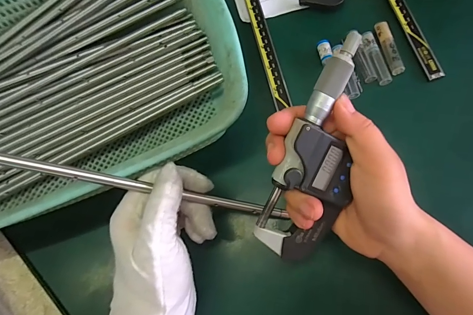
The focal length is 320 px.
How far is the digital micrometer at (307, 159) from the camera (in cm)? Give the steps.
Edge pixels: (361, 36), (284, 259)
Physical size ≈ 15.6 cm
Size in the image = √((361 − 284)² + (259 − 36)²) = 236 px
Depth = focal length × physical size / size in the image = 320 × 15.6 / 236 = 21.2 cm
